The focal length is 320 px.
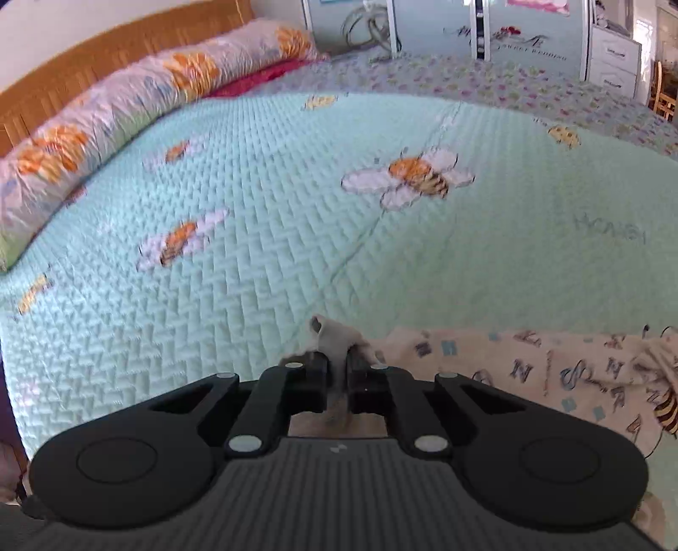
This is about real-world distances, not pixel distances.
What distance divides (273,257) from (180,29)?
1.530 metres

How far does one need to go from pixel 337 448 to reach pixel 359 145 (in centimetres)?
51.6

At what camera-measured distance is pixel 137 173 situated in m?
0.616

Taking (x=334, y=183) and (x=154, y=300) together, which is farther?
(x=334, y=183)

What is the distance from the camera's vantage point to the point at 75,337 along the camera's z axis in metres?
0.296

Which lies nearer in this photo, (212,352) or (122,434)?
(122,434)

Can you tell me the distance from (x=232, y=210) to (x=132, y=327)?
0.212 m

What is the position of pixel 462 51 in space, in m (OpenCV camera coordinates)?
(0.839, -1.563, 1.664)

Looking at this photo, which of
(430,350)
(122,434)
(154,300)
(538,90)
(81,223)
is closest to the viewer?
(122,434)

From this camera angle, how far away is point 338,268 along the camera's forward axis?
31.3cm

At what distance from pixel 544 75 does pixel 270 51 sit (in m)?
1.121

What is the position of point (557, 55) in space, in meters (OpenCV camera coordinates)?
(1.404, -1.436, 1.304)

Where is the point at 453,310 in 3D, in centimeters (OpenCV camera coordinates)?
(9.6, 2.9, 25.8)

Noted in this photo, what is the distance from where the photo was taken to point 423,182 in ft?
1.315

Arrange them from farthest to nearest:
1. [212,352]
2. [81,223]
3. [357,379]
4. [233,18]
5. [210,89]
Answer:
1. [233,18]
2. [210,89]
3. [81,223]
4. [212,352]
5. [357,379]

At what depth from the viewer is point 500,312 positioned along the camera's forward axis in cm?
24.8

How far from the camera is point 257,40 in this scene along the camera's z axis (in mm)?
1015

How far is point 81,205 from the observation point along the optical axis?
1.887ft

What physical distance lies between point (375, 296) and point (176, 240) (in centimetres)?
29.1

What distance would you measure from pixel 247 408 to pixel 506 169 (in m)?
0.470

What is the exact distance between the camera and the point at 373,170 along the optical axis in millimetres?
437

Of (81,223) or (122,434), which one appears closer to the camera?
(122,434)

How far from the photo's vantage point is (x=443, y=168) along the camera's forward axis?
41.9cm
